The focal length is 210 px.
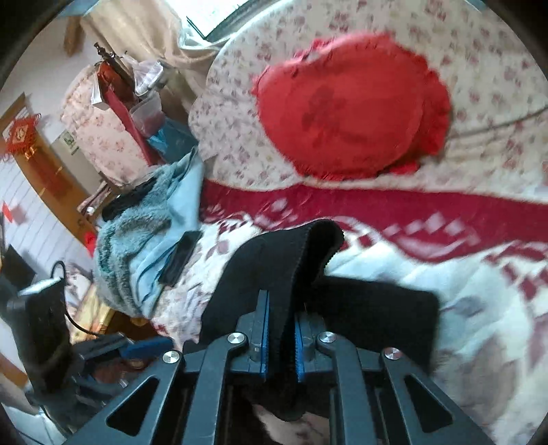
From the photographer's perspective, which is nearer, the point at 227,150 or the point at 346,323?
the point at 346,323

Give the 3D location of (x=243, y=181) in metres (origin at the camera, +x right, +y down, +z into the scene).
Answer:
(-0.103, -0.198, 0.651)

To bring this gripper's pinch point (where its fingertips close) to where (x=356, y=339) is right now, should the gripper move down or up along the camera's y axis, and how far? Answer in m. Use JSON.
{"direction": "down", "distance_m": 0.036}

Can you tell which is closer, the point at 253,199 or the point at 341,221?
the point at 341,221

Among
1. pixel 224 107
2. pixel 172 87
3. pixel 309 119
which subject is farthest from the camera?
pixel 172 87

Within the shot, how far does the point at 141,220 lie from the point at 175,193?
0.140 m

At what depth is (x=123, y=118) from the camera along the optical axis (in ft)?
2.610

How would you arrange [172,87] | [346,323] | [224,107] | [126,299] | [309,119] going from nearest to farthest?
[346,323] < [309,119] < [126,299] < [224,107] < [172,87]

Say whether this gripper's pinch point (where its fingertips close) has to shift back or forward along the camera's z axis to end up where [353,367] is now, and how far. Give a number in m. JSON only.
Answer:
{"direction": "back", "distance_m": 0.070}

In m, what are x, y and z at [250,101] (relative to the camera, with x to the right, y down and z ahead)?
(-0.084, -0.480, 0.594)

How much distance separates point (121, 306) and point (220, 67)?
88.8 centimetres

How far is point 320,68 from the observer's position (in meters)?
0.279

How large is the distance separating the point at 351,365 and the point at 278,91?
47.0 centimetres

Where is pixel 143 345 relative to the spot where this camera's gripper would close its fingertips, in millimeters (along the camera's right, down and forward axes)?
(-131, 64, 31)

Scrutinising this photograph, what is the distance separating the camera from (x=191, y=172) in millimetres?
627

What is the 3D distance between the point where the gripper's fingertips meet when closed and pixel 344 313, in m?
0.062

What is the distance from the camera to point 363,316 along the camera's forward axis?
146 millimetres

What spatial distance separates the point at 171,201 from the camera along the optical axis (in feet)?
1.842

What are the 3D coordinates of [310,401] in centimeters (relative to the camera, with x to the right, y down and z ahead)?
(2.9, 13.0, 13.6)

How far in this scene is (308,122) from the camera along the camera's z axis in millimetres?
365

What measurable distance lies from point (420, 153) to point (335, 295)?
0.354 meters

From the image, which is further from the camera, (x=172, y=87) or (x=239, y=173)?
(x=172, y=87)

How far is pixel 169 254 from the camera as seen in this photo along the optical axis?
50.6 centimetres

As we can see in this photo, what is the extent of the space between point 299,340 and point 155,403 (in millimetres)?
60

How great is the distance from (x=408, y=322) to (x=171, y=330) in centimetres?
42.0

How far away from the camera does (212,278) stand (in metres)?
0.360

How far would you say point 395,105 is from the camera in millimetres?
258
